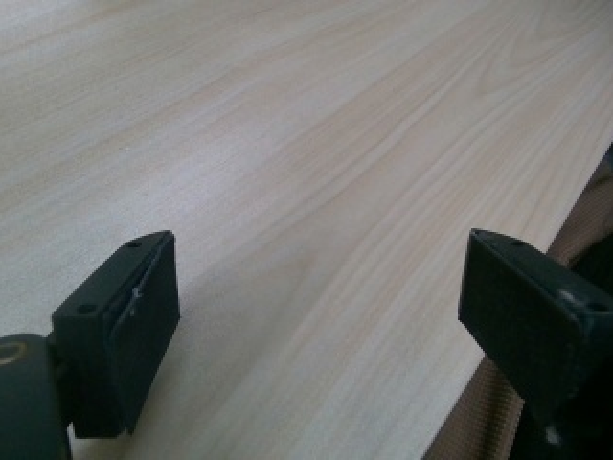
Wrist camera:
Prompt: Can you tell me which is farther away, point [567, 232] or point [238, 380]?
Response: point [567, 232]

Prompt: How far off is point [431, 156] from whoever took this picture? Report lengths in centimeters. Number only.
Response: 18.9

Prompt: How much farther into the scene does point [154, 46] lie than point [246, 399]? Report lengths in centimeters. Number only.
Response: 3.5

